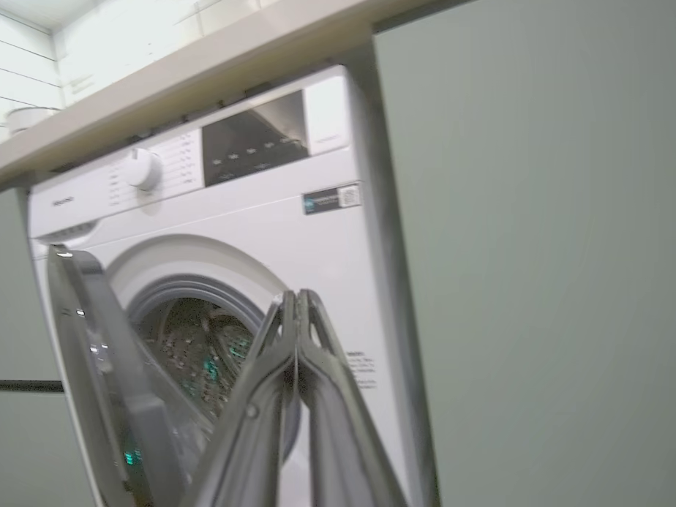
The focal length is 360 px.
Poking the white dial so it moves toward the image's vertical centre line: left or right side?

Left

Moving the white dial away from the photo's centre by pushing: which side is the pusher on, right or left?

Right

